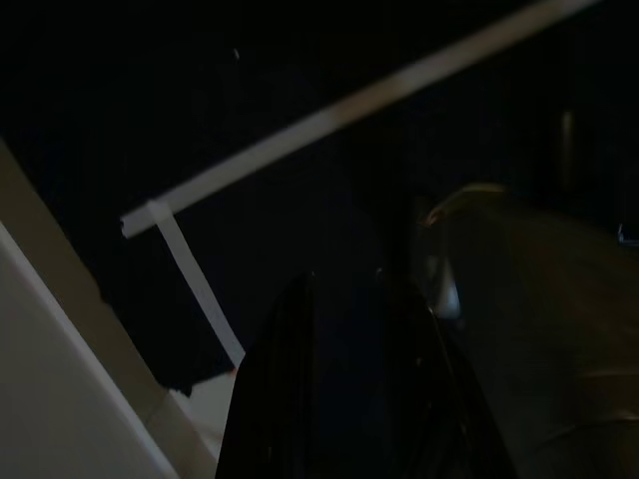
Along the camera's viewing axis, the surface at x=197, y=325 is 69.7 cm out.
From the lens, the surface at x=283, y=128 is about 59.4 cm away.
In the comparison between the surface at x=448, y=126 and the surface at x=131, y=410, the closer to the camera is the surface at x=448, y=126.
From where the picture was taken, the surface at x=455, y=174 is about 59.6 cm away.
